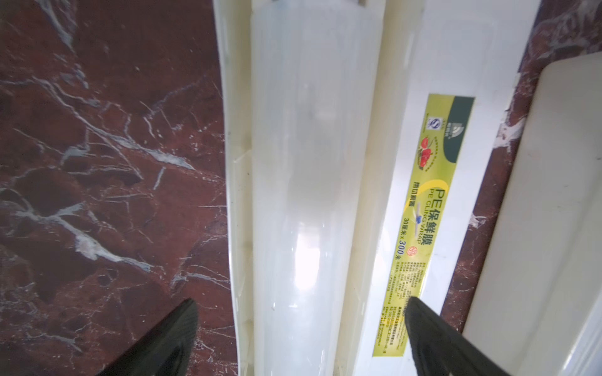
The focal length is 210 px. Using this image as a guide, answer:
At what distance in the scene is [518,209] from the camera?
6.77 inches

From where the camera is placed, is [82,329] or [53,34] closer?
[53,34]

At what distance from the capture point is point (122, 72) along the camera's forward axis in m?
0.150

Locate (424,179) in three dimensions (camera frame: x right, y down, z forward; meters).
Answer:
(0.085, -0.005, 0.145)

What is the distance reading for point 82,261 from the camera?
0.632 ft

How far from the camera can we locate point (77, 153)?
16.5 cm

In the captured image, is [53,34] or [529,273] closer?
[53,34]

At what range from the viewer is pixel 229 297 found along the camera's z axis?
0.210m

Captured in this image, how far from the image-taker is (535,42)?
15.3 centimetres

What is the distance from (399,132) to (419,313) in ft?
0.315

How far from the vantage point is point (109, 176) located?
0.561ft

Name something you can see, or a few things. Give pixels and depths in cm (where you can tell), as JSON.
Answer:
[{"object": "plastic wrap roll", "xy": [312, 195]}, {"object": "yellow-green label", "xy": [432, 195], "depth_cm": 14.9}]

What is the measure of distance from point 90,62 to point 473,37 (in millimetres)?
247

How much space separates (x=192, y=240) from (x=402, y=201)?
178 millimetres

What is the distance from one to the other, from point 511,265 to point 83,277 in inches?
15.08

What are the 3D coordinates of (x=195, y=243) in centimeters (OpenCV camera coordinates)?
(-9.5, 4.8, 19.1)

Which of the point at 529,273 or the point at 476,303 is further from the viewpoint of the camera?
the point at 476,303

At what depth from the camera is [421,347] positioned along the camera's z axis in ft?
0.274
